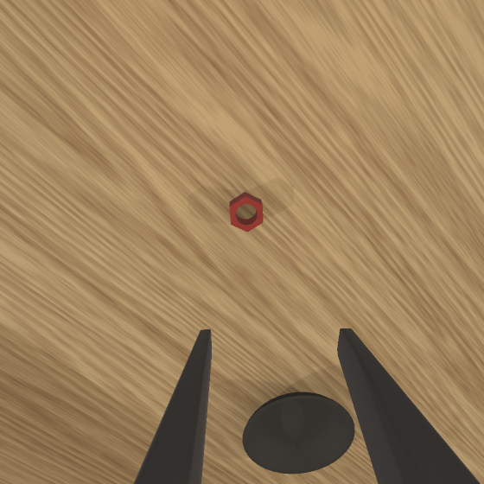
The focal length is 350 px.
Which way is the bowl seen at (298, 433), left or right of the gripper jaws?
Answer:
right
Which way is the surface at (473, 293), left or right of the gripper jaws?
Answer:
right
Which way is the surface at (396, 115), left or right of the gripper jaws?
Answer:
right
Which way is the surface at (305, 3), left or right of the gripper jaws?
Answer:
right
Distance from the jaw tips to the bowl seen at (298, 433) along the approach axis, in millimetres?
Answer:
122 millimetres
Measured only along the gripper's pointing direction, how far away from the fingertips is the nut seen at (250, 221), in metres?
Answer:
0.120 metres
